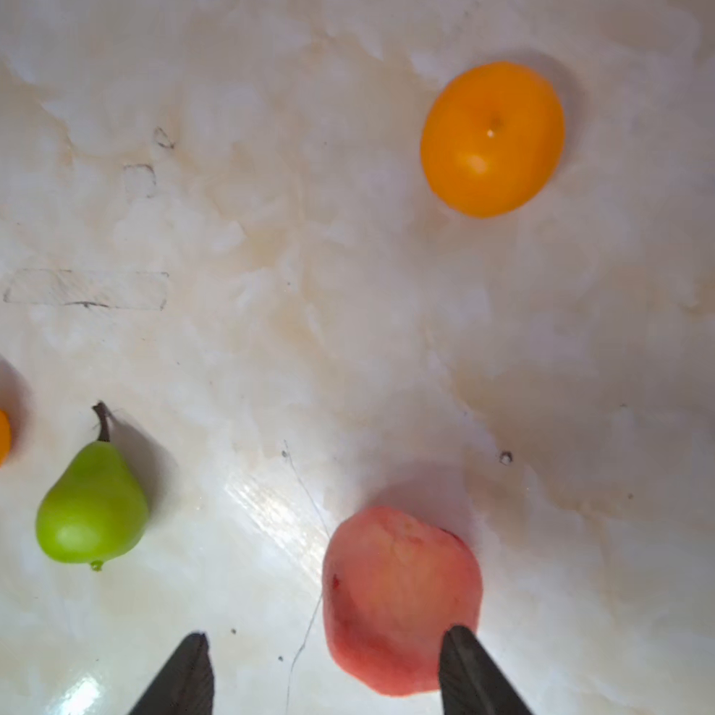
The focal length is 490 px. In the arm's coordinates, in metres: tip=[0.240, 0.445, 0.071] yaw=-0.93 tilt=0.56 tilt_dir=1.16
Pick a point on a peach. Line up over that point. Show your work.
Peach: pixel (393, 589)
Where the gripper would land: (345, 610)
Offset right in the image ≈ 0.011 m
Offset up in the image ≈ 0.005 m
Image right, in the arm's axes = (cos(yaw), sin(yaw)) = (cos(-0.93), sin(-0.93)) = (0.598, -0.802)
Image up, in the arm's axes = (-sin(yaw), cos(yaw)) = (0.802, 0.598)
Move = offset right · image right + offset up · image up = 0.011 · (0.598, -0.802) + 0.005 · (0.802, 0.598) = (0.011, -0.006) m
New position = tip + move = (0.240, 0.445) + (0.011, -0.006) = (0.251, 0.439) m
Distance to move = √(0.011² + (-0.006)²) = 0.013 m
Lined up before moving (within 0.02 m)? 0.013 < 0.02, so yes
